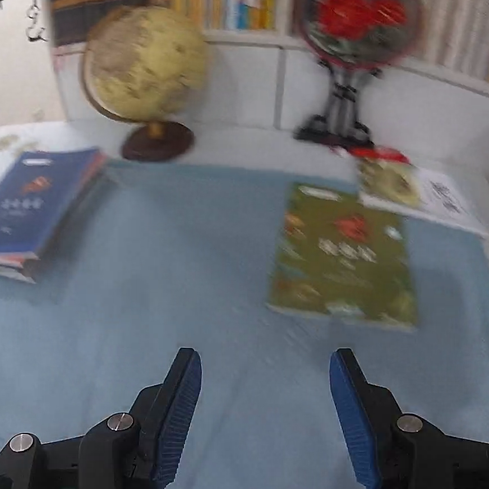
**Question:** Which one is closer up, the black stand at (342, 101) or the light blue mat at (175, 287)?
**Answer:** The light blue mat

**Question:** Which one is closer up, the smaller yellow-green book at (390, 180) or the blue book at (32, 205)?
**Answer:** The blue book

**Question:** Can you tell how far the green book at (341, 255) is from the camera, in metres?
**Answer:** Approx. 0.421 m

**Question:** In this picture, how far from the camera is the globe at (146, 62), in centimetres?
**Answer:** Approx. 37.9 cm

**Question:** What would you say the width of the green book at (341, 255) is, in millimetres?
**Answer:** Approx. 170 mm

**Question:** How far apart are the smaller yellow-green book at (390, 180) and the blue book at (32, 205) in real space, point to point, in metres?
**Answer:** Approx. 0.543 m

